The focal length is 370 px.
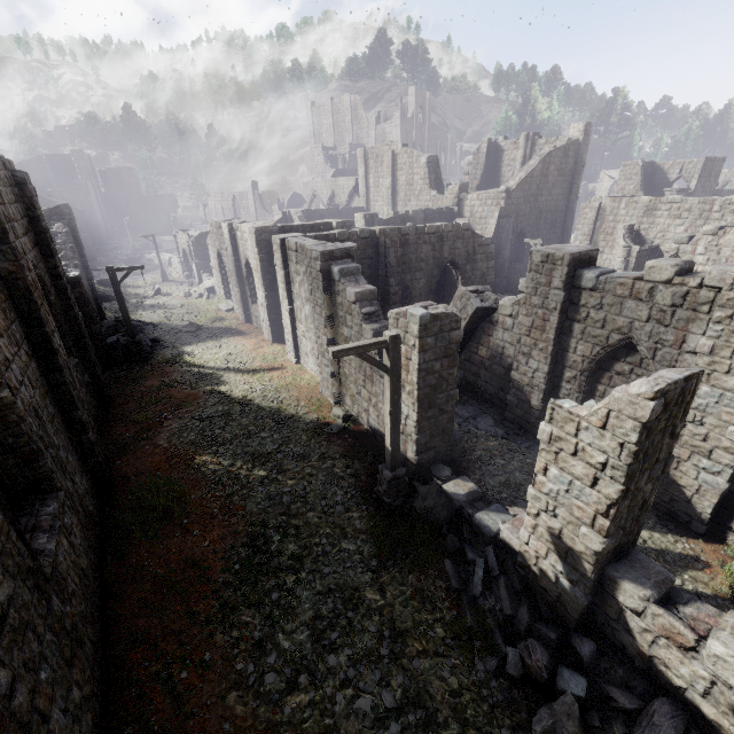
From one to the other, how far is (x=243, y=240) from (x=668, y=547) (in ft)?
74.1

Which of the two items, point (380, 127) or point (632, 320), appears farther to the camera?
point (380, 127)

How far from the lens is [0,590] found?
13.4 ft

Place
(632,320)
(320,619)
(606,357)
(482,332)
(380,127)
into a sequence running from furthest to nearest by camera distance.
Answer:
(380,127)
(482,332)
(606,357)
(632,320)
(320,619)

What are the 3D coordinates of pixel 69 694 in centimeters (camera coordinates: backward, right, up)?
(-480, -389, -428)

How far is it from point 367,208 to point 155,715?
4496 centimetres

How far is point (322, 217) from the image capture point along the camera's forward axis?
40.9 m

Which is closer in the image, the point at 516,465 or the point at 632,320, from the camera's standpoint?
the point at 632,320

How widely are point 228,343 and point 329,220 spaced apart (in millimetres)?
9212

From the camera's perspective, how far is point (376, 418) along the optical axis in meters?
12.1

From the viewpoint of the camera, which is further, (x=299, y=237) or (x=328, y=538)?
(x=299, y=237)

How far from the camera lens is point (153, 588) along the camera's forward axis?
7539mm

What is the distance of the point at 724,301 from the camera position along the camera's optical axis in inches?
291

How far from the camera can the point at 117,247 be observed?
55969 mm

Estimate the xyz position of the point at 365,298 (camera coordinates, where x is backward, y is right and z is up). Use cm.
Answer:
(-1145, -5, 213)

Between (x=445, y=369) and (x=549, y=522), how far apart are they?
13.3 feet

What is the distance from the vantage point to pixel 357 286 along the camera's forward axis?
11.7m

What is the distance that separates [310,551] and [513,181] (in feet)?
102

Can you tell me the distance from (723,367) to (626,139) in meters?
92.9

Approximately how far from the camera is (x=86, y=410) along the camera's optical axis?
10086 mm

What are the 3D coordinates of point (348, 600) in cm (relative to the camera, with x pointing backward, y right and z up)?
(-737, -38, -469)

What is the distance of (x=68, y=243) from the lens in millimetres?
21438

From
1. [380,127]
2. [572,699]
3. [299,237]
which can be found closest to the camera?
[572,699]
